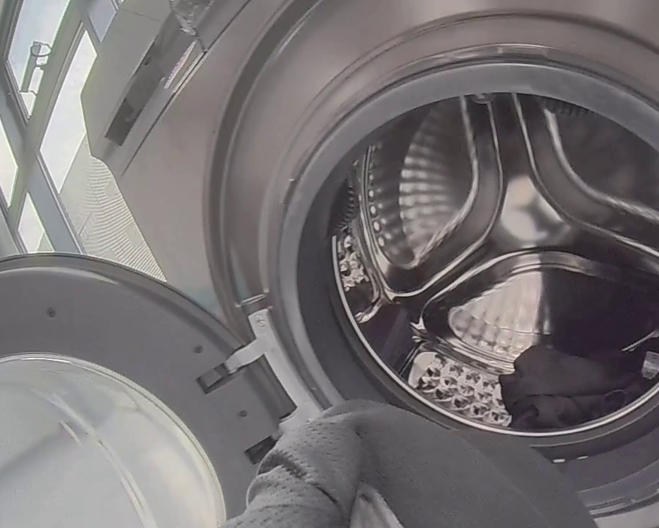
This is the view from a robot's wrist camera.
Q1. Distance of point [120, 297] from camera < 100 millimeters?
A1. No.

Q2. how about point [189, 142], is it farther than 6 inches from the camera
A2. Yes.

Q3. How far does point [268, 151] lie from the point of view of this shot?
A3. About 26.3 centimeters.

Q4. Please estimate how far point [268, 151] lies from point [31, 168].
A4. About 282.6 centimeters.

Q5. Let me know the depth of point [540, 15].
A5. About 14.7 centimeters.

